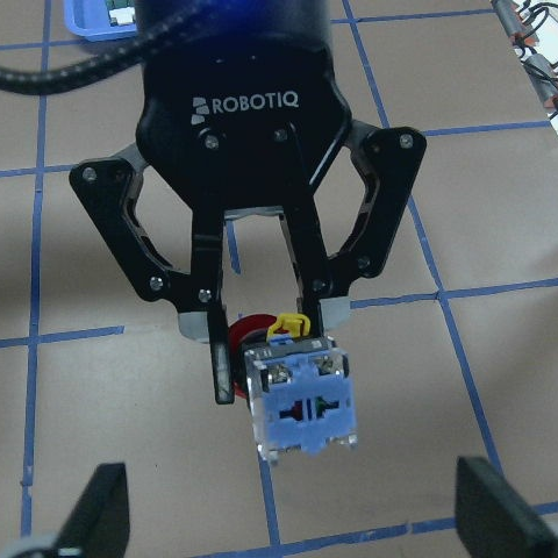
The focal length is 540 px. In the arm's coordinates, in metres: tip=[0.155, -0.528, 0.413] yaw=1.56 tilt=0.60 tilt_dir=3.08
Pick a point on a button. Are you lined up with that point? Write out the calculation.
Button: at (307, 405)
Where the gripper would land if lowered straight down: (252, 545)
Error right in the picture ≈ 0.008 m
Error up in the picture ≈ 0.023 m
Picture right, in the arm's axes = (cos(yaw), sin(yaw)) = (cos(1.56), sin(1.56)) = (0.011, 1.000)
Picture up, in the arm's axes = (-sin(yaw), cos(yaw)) = (-1.000, 0.011)
Move = error right * picture right + error up * picture up = 0.008 * (0.011, 1.000) + 0.023 * (-1.000, 0.011) = (-0.023, 0.008) m
New position = tip + move = (0.155, -0.528) + (-0.023, 0.008) = (0.132, -0.520) m
Length of the move = sqrt((-0.023)^2 + 0.008^2) = 0.024 m
Lined up (within 0.02 m)? 0.024 >= 0.02, so no
